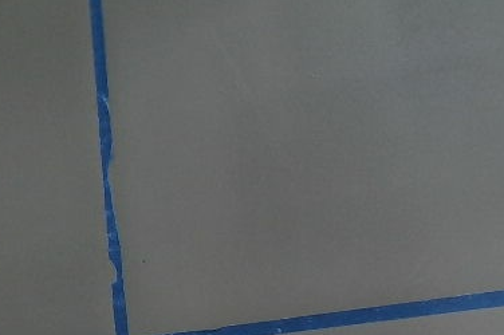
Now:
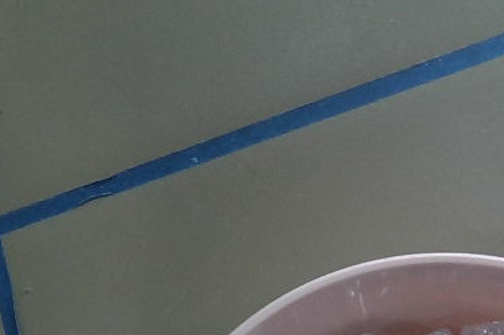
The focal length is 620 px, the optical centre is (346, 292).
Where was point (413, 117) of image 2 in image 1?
out of view
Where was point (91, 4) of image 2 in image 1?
[223, 194]
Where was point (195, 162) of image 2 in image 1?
[278, 332]
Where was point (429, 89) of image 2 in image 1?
[459, 317]
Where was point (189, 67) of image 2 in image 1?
[287, 260]
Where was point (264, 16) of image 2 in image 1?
[348, 234]
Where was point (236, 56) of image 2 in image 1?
[322, 260]
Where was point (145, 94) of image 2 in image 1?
[251, 273]
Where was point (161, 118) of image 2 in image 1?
[260, 293]
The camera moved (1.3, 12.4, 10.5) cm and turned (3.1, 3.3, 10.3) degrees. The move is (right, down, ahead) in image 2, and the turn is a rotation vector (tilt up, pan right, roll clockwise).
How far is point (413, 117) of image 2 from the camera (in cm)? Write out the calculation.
Same point in image 1: out of view, so can't triangulate
Estimated depth ≈ 29.8 cm
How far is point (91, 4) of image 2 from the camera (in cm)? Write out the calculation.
Same point in image 1: (223, 194)
Lens distortion: small
Without the rotation = (223, 194) rotated by (-3.1, -3.3, -10.3) degrees = (174, 254)
Parallax in y = 254 - 4 = 250 px
Pixels from centre = 254 - 292 = -38 px
Depth = (focal length × move down - pixels from centre × move ahead) / parallax = (620 × 12.4 - (-38) × 10.5) / 250 = (7688 - (-399)) / 250 = 8087 / 250 = 32.3 cm
